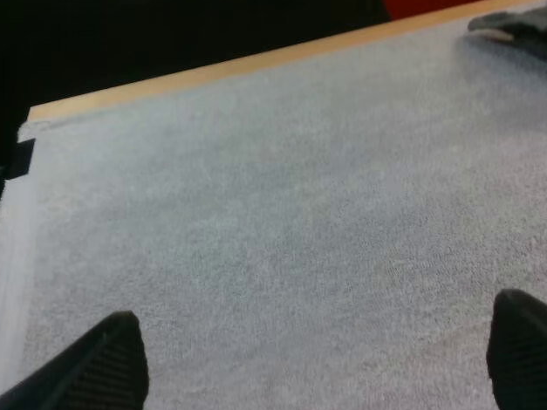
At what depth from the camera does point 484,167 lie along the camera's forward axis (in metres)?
0.44

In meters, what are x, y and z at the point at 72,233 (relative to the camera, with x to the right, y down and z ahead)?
(-0.175, 0.025, 0.472)

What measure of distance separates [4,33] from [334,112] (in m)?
0.57

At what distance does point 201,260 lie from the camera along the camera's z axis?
0.42 meters

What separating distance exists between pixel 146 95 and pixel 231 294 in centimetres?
32.8

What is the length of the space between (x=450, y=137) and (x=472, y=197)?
8.0cm

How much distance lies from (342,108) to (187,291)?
0.25 metres

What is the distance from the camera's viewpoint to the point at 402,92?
1.781 ft

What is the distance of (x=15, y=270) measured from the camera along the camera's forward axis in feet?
1.47

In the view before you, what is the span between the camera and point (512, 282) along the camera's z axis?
14.08 inches

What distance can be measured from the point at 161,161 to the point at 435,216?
0.27 m

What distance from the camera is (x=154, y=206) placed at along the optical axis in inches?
18.87

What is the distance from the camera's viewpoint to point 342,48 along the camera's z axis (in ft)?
2.06

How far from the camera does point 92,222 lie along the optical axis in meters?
0.48

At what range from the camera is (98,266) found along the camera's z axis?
0.44m

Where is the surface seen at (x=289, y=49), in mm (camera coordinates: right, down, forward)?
(19, -189, 652)

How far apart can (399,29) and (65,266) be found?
1.503 ft

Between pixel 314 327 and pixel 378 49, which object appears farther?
pixel 378 49

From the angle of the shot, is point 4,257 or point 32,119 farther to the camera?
point 32,119

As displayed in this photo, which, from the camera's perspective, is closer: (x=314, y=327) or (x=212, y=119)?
(x=314, y=327)

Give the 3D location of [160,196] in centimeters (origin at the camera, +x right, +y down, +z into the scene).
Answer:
(-10.3, -0.8, 48.9)
